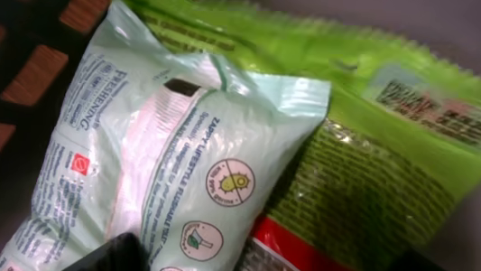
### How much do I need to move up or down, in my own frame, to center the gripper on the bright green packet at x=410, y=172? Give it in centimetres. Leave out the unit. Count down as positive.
-2.5

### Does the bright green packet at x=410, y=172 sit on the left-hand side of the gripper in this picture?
nope

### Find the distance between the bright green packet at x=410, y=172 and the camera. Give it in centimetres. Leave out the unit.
9.0

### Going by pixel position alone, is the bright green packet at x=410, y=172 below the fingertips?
nope

